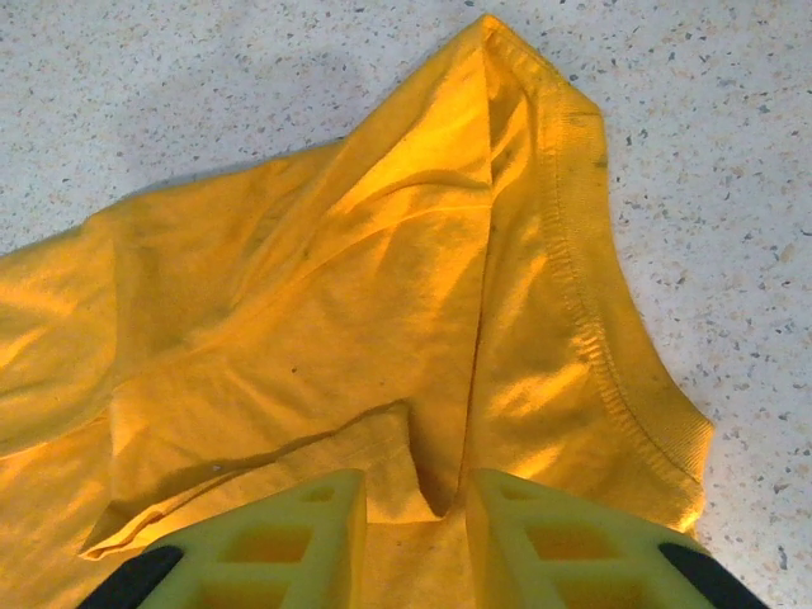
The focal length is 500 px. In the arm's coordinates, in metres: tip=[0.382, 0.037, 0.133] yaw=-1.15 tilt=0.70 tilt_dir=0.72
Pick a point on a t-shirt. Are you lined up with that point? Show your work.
T-shirt: pixel (438, 470)
Spot straight below the gripper: (482, 450)
Error right in the image: about -0.018 m
Error up in the image: about -0.008 m
Image right, in the arm's axes = (cos(yaw), sin(yaw)) = (cos(-1.15), sin(-1.15)) = (0.408, -0.913)
Image up, in the arm's axes = (-sin(yaw), cos(yaw)) = (0.913, 0.408)
Move = error right * image right + error up * image up = -0.018 * (0.408, -0.913) + (-0.008) * (0.913, 0.408) = (-0.015, 0.013) m
Target = tip + move = (0.382, 0.037) + (-0.015, 0.013) = (0.367, 0.050) m
Distance to move = sqrt((-0.015)^2 + 0.013^2) = 0.01985 m
Lined up (within 0.02 m)? 0.01985 < 0.02, so yes
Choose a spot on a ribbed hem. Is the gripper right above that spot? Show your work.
Ribbed hem: pixel (596, 330)
Spot straight below the gripper: (482, 450)
Error right in the image: about 0.047 m
Error up in the image: about 0.046 m
Image right, in the arm's axes = (cos(yaw), sin(yaw)) = (cos(-1.15), sin(-1.15)) = (0.408, -0.913)
Image up, in the arm's axes = (-sin(yaw), cos(yaw)) = (0.913, 0.408)
Move = error right * image right + error up * image up = 0.047 * (0.408, -0.913) + 0.046 * (0.913, 0.408) = (0.061, -0.024) m
Target = tip + move = (0.382, 0.037) + (0.061, -0.024) = (0.443, 0.013) m
Distance to move = sqrt(0.061^2 + (-0.024)^2) = 0.066 m
Lined up (within 0.02 m)? 0.066 >= 0.02, so no
